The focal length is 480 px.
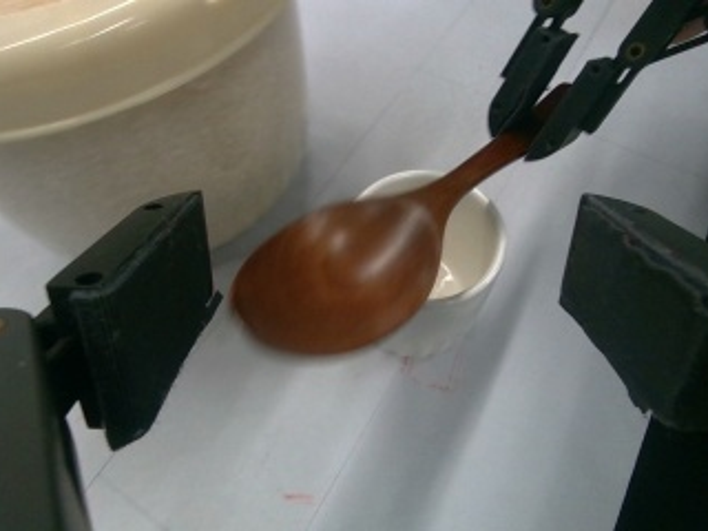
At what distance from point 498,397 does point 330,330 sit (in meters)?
0.120

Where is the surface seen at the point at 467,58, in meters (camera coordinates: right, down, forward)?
(0.080, -0.144, 0.334)

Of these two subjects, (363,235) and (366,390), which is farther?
(366,390)

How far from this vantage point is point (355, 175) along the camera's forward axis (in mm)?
289

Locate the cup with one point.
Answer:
(467,266)

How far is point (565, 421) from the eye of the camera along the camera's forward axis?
0.712ft

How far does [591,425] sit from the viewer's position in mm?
215

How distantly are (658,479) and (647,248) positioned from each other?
0.179 metres

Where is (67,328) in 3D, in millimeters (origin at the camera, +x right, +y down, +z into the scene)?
(-44, 10, 73)

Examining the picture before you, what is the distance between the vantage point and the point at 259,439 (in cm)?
22.0

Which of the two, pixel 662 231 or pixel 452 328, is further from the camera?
pixel 452 328

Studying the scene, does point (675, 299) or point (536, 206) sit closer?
point (675, 299)

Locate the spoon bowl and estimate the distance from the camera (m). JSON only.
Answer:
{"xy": [352, 271], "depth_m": 0.140}

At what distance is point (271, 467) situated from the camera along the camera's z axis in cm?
21.4

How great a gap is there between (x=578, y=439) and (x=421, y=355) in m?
0.078

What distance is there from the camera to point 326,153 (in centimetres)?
29.8

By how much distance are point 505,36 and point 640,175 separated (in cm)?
14.2

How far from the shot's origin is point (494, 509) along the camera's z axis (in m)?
0.201

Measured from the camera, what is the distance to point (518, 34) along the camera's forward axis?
0.345m

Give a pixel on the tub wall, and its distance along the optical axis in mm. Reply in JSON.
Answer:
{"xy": [98, 109], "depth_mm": 143}
